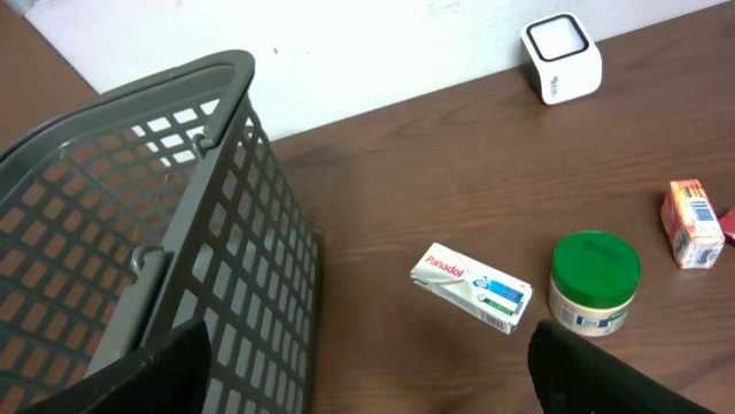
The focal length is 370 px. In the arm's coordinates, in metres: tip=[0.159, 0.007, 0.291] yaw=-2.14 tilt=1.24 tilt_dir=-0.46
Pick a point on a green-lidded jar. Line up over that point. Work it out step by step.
Green-lidded jar: at (595, 269)
Going straight down, the gripper lands: below the picture
Gap right in the picture ≈ 0.130 m
Gap up in the picture ≈ 0.134 m
Picture right, in the arm's axes = (cos(yaw), sin(yaw)) = (cos(-2.14), sin(-2.14)) = (-0.539, -0.842)
Picture up, in the arm's axes = (-sin(yaw), cos(yaw)) = (0.842, -0.539)
Move = gap right × picture right + gap up × picture up = 0.130 × (-0.539, -0.842) + 0.134 × (0.842, -0.539) = (0.043, -0.182) m
Goal = tip + move = (0.159, 0.007) + (0.043, -0.182) = (0.202, -0.175) m
Length of the move = √(0.043² + (-0.182)²) = 0.187 m
Lined up before moving (within 0.02 m)? 0.187 ≥ 0.02, so no
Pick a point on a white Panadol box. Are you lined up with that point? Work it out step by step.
White Panadol box: at (476, 286)
Going straight down, the gripper lands: below the picture
Gap right in the picture ≈ 0.033 m
Gap up in the picture ≈ 0.169 m
Picture right, in the arm's axes = (cos(yaw), sin(yaw)) = (cos(-2.14), sin(-2.14)) = (-0.539, -0.842)
Picture up, in the arm's axes = (-sin(yaw), cos(yaw)) = (0.842, -0.539)
Move = gap right × picture right + gap up × picture up = 0.033 × (-0.539, -0.842) + 0.169 × (0.842, -0.539) = (0.125, -0.119) m
Goal = tip + move = (0.159, 0.007) + (0.125, -0.119) = (0.284, -0.112) m
Length of the move = √(0.125² + (-0.119)²) = 0.173 m
Lined up (within 0.02 m)? 0.173 ≥ 0.02, so no
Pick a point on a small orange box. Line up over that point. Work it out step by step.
Small orange box: at (687, 214)
Going straight down, the gripper lands: below the picture
Gap right in the picture ≈ 0.239 m
Gap up in the picture ≈ 0.197 m
Picture right, in the arm's axes = (cos(yaw), sin(yaw)) = (cos(-2.14), sin(-2.14)) = (-0.539, -0.842)
Picture up, in the arm's axes = (-sin(yaw), cos(yaw)) = (0.842, -0.539)
Move = gap right × picture right + gap up × picture up = 0.239 × (-0.539, -0.842) + 0.197 × (0.842, -0.539) = (0.037, -0.307) m
Goal = tip + move = (0.159, 0.007) + (0.037, -0.307) = (0.196, -0.300) m
Length of the move = √(0.037² + (-0.307)²) = 0.309 m
Lined up before moving (within 0.02 m)? 0.309 ≥ 0.02, so no
